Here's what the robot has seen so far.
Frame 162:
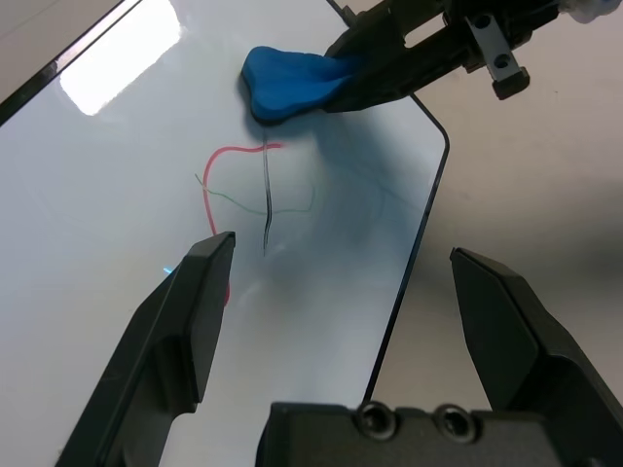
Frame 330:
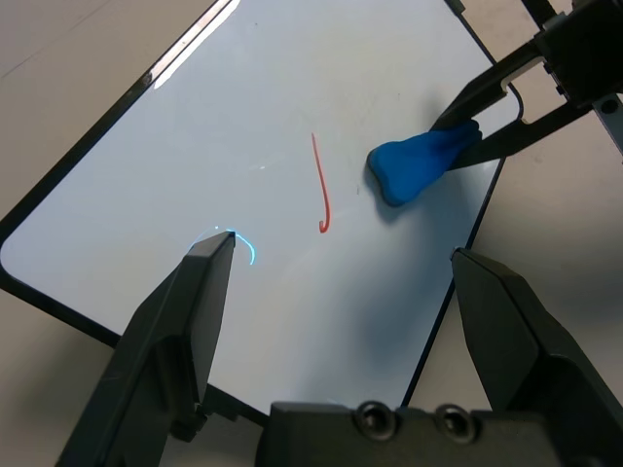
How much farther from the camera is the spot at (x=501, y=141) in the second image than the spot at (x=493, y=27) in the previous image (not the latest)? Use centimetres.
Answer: 4.9
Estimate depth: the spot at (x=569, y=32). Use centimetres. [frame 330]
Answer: 17.5
